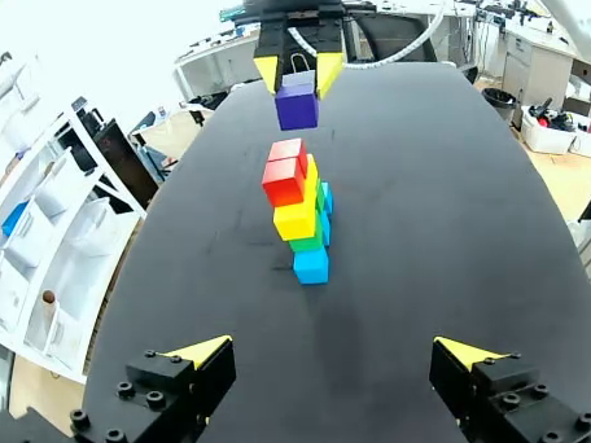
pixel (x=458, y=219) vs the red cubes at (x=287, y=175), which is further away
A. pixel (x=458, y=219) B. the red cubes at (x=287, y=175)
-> A
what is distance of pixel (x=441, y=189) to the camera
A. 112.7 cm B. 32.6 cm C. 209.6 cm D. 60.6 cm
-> B
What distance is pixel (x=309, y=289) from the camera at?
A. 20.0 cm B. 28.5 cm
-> B
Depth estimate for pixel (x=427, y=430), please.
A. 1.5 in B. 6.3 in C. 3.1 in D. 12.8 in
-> B
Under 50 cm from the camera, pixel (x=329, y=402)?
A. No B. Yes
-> B
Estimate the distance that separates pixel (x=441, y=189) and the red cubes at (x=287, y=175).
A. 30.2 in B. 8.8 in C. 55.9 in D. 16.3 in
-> B
